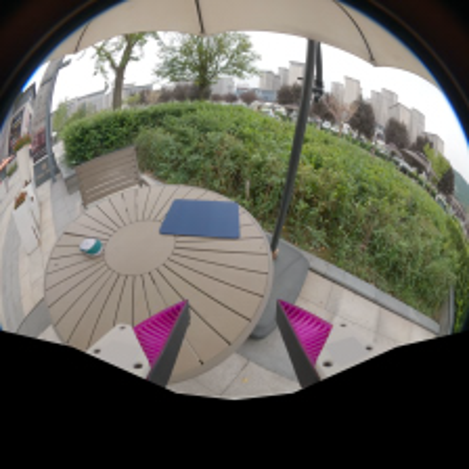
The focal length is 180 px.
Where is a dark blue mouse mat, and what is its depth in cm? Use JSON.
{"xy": [202, 218], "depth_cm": 60.2}
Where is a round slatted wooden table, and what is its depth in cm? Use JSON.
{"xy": [147, 273], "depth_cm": 41.8}
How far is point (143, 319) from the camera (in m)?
0.327
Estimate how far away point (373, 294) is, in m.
1.219
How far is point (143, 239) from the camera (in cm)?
50.3
